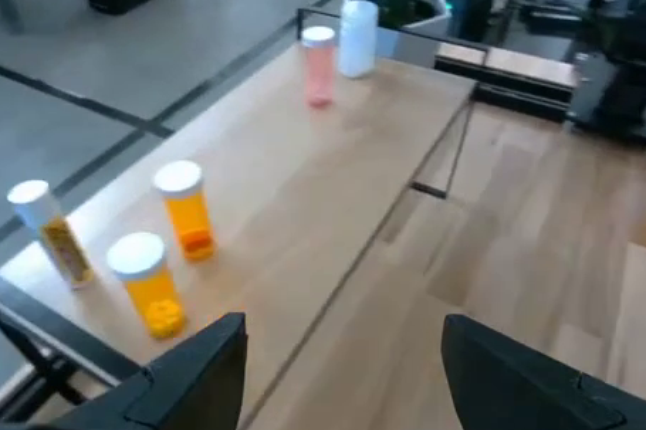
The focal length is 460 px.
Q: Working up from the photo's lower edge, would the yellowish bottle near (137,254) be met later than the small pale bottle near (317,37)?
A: No.
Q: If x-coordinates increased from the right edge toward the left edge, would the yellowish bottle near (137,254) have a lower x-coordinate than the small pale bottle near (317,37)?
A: No.
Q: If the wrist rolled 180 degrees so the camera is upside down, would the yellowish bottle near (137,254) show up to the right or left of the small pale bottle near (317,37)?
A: Right.
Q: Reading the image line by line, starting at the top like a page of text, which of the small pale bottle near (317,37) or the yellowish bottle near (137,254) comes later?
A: The yellowish bottle.
